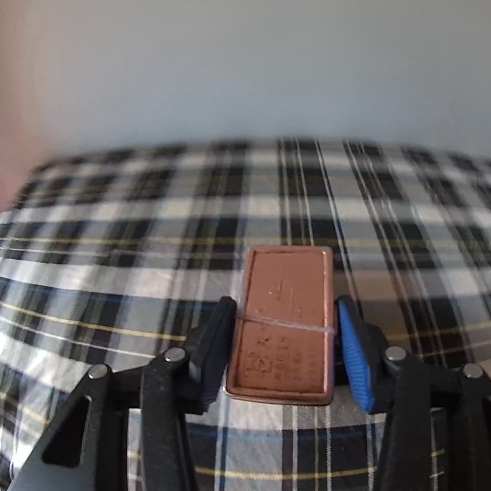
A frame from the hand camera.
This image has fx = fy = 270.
In a per-half count of items, which half's total, right or left, does the black-and-white plaid cloth at pixel 113,251 not add to? -> right
From the camera's own point of view, is the black-and-white plaid cloth at pixel 113,251 toward its left or right? -> left
